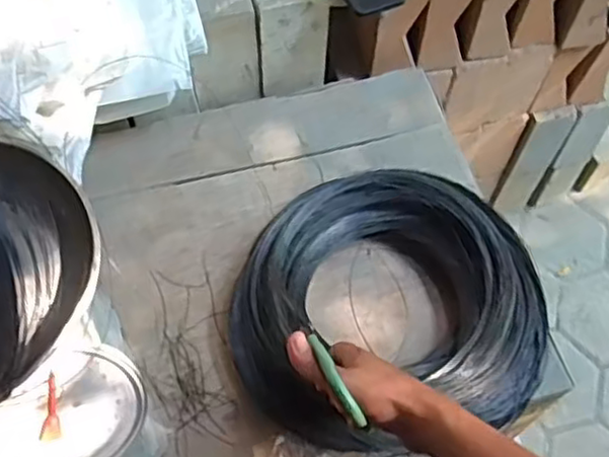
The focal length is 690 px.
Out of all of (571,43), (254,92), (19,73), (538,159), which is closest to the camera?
(19,73)

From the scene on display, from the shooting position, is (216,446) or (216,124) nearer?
(216,446)

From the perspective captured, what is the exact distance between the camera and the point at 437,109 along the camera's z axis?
100.5 centimetres

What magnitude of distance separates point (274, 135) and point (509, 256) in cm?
37.3

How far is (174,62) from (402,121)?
0.34 metres

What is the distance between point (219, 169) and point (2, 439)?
1.457 ft

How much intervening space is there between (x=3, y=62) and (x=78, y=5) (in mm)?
122

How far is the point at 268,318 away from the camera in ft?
2.59

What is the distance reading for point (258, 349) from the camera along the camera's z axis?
784 mm

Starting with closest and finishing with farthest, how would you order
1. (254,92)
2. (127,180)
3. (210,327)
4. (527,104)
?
1. (210,327)
2. (127,180)
3. (254,92)
4. (527,104)

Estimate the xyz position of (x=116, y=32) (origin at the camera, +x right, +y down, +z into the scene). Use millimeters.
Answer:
(-235, -244, 843)

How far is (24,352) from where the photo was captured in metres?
0.57

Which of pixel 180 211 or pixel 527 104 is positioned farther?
pixel 527 104

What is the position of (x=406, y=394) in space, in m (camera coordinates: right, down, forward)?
(0.082, 0.133, 0.565)

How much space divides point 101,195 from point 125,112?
11.8 centimetres

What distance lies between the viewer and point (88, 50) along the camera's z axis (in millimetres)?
826

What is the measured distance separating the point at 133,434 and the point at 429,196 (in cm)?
43.8

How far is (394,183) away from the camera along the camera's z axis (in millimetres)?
853

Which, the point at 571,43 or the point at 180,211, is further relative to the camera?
the point at 571,43

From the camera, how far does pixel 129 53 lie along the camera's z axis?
0.85 meters

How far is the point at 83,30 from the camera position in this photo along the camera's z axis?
81.5 centimetres

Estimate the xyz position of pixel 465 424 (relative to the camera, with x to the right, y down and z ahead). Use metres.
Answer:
(0.121, 0.146, 0.529)

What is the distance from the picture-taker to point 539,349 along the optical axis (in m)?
0.80
